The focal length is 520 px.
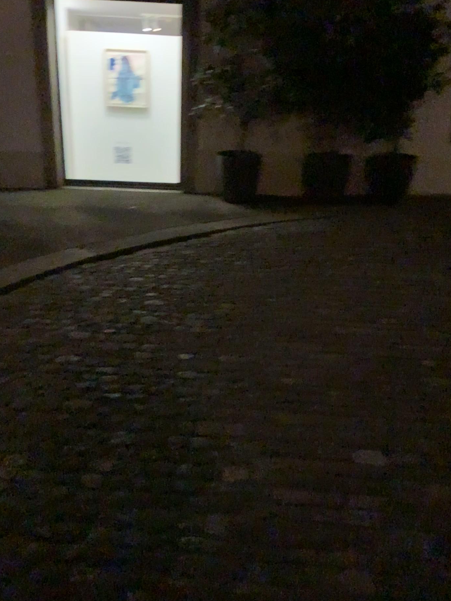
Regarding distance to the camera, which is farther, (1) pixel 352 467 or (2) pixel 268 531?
(1) pixel 352 467

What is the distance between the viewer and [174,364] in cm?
270

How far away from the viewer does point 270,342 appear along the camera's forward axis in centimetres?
292

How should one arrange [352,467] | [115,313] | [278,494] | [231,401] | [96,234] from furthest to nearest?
[96,234] → [115,313] → [231,401] → [352,467] → [278,494]

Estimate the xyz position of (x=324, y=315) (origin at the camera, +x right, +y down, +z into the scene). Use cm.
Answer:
(62, 9, 326)

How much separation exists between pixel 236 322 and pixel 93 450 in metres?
1.32

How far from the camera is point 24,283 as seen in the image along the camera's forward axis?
3.71 m

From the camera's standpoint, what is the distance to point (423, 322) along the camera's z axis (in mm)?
3152

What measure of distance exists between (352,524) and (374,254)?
3124 millimetres

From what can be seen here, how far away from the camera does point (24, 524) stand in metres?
1.72

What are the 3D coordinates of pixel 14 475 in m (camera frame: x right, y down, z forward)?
(-0.78, 0.65, 1.94)

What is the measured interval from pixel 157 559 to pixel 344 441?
0.89 meters

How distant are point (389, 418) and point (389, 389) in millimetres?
251

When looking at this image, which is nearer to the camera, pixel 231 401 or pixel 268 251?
pixel 231 401

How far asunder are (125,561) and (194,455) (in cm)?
52

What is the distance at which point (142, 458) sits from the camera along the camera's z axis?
2025mm

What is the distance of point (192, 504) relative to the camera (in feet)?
5.89

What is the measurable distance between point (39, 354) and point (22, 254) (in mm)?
1764

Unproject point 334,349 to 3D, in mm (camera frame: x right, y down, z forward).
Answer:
(594, 269, 2841)

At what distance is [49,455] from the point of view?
2.04 metres

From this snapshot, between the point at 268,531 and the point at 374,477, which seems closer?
the point at 268,531

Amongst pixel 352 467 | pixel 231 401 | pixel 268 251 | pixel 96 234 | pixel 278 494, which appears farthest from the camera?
pixel 96 234

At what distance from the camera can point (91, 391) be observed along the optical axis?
2454 mm
